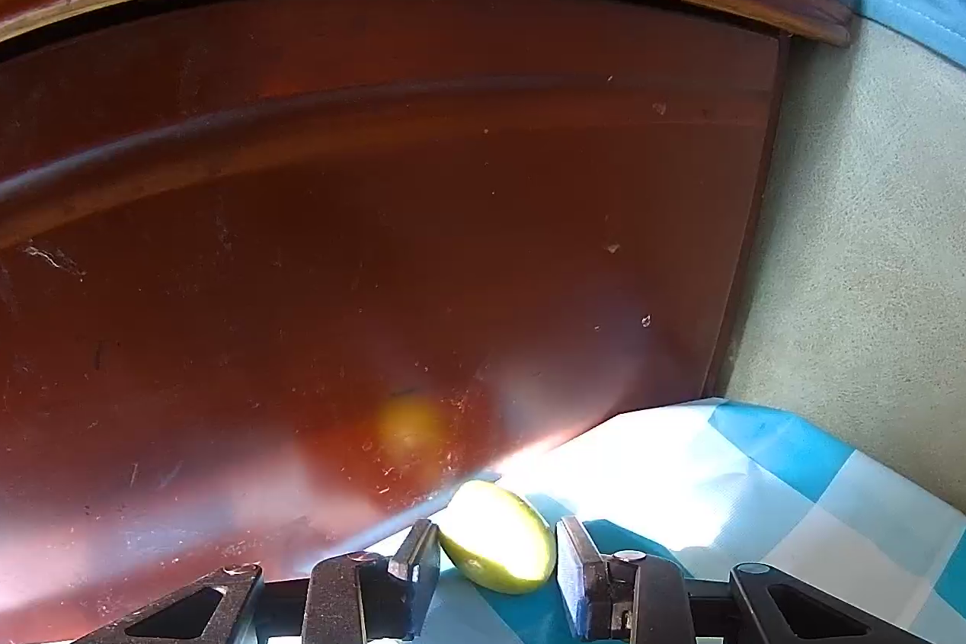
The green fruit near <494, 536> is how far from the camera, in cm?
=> 14.3
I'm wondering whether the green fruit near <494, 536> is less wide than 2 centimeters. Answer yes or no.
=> no
